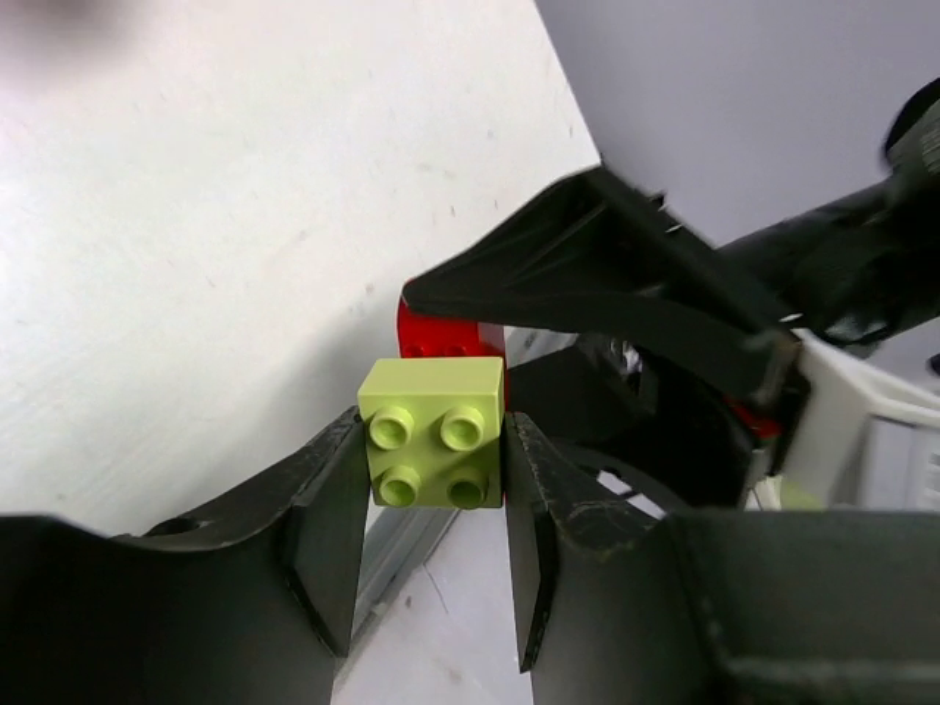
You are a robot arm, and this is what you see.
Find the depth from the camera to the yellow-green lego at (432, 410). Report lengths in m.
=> 0.130m
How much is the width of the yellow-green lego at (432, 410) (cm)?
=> 3.0cm
